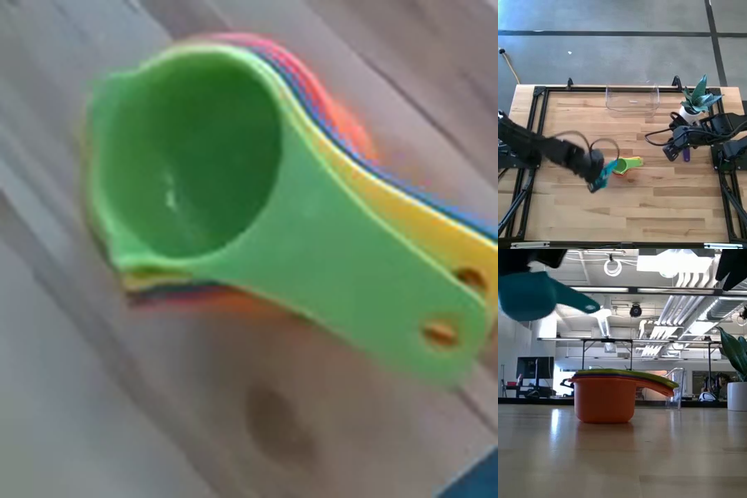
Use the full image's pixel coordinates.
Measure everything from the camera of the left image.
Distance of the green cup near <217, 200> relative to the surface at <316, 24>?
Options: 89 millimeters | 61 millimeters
89 millimeters
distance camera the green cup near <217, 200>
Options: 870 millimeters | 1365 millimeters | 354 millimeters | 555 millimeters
354 millimeters
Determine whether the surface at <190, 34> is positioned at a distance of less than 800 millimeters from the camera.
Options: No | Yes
Yes
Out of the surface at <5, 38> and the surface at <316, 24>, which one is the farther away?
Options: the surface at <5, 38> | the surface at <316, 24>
the surface at <5, 38>
